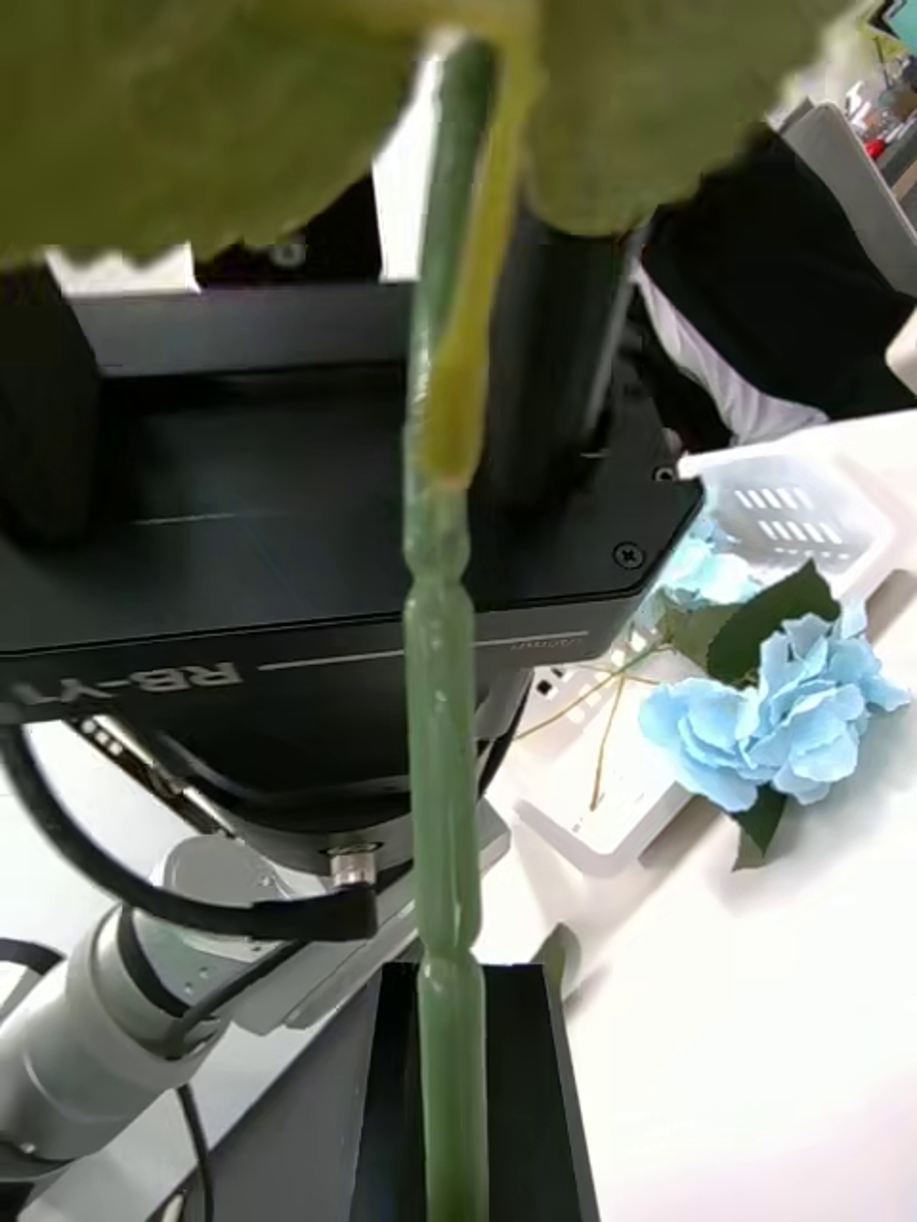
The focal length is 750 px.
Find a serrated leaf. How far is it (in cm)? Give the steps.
Location: (736, 652)
Opposite edges: (707, 667), (827, 586)
Size in pixels = √((827 - 707)² + (667 - 586)²) = 145 px
True size ≈ 8.9 cm
Depth = focal length · true size / size in pixels = 750 · 8.9 / 145 = 46.0 cm
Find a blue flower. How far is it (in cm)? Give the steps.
Location: (812, 697)
Opposite edges: (677, 777), (881, 669)
Size in pixels = √((881 - 677)² + (777 - 669)²) = 231 px
True size ≈ 14.7 cm
Depth = focal length · true size / size in pixels = 750 · 14.7 / 231 = 47.7 cm
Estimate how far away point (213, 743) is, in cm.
12.7
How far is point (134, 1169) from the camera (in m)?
2.676
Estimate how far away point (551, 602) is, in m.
0.101
